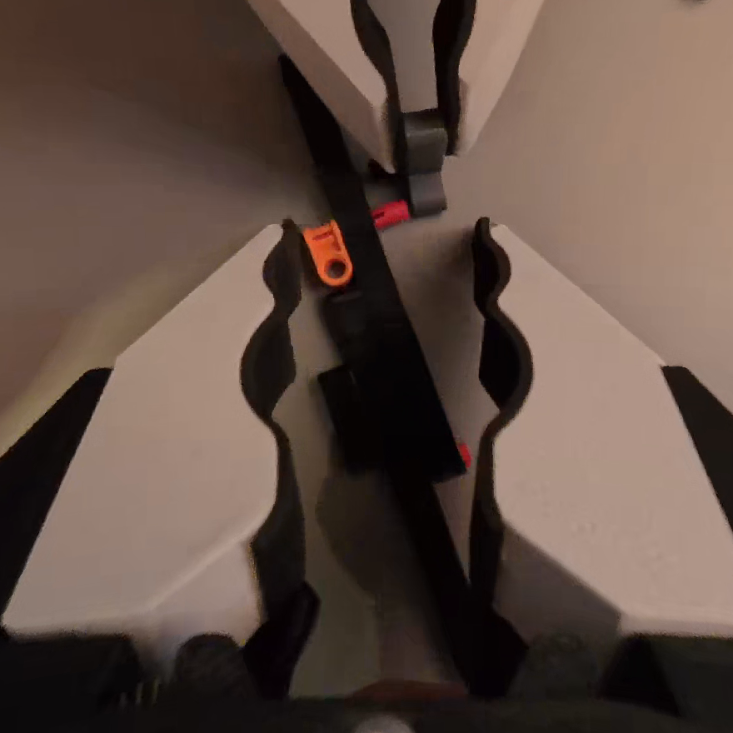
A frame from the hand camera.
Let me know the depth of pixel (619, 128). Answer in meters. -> 0.149
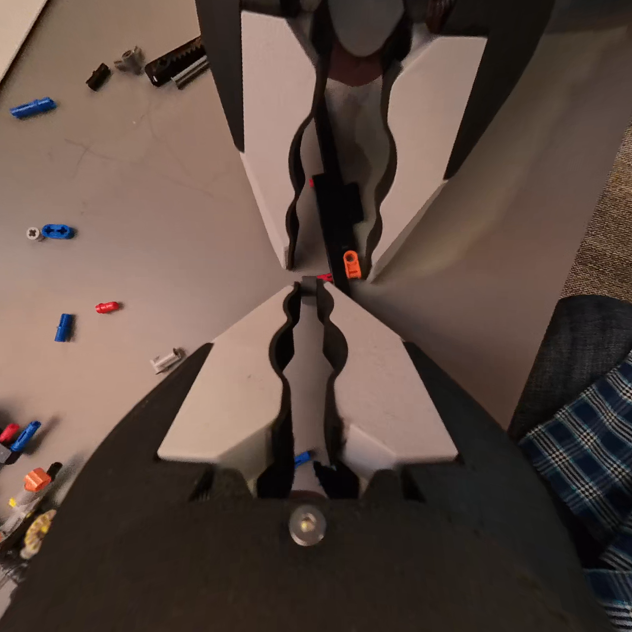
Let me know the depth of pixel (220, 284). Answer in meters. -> 0.170
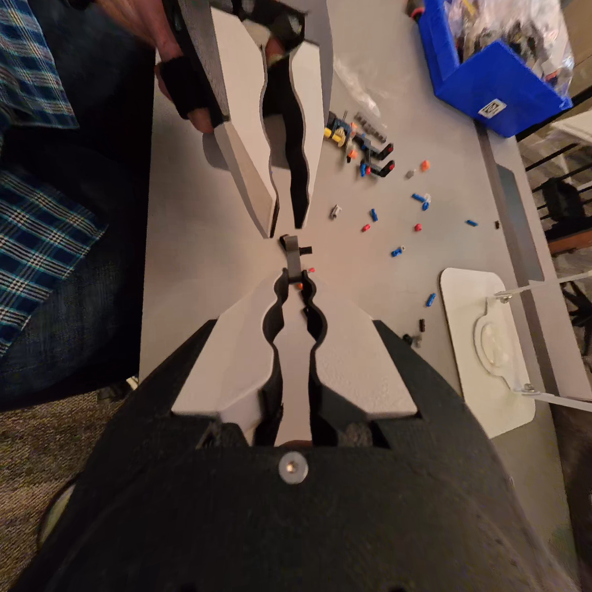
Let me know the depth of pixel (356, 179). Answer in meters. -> 0.317
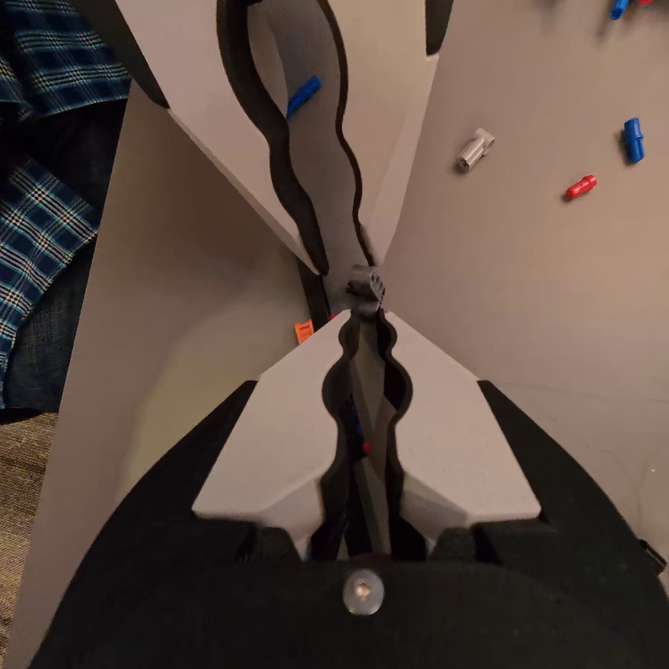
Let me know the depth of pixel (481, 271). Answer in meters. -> 0.145
